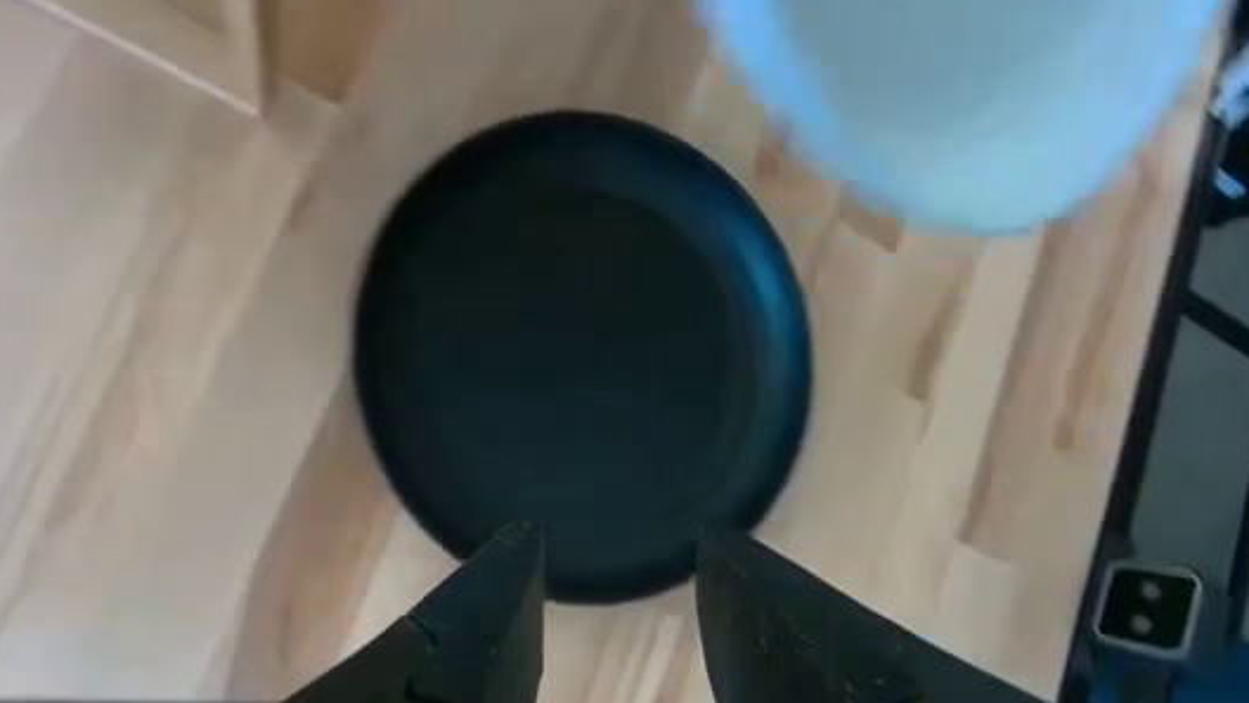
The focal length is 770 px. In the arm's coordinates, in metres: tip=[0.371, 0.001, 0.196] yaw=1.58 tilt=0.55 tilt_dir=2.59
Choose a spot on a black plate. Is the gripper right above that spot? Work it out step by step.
Black plate: pixel (585, 325)
Going straight down, the gripper lands at: (438, 529)
Error right in the image ≈ 0.064 m
Error up in the image ≈ 0.084 m
Image right, in the arm's axes = (cos(yaw), sin(yaw)) = (cos(1.58), sin(1.58)) = (-0.009, 1.000)
Image up, in the arm's axes = (-sin(yaw), cos(yaw)) = (-1.000, -0.009)
Move = error right × image right + error up × image up = 0.064 × (-0.009, 1.000) + 0.084 × (-1.000, -0.009) = (-0.085, 0.063) m
Target = tip + move = (0.371, 0.001) + (-0.085, 0.063) = (0.286, 0.064) m
Length of the move = √((-0.085)² + 0.063²) = 0.106 m
Lined up (within 0.02 m)? 0.106 ≥ 0.02, so no
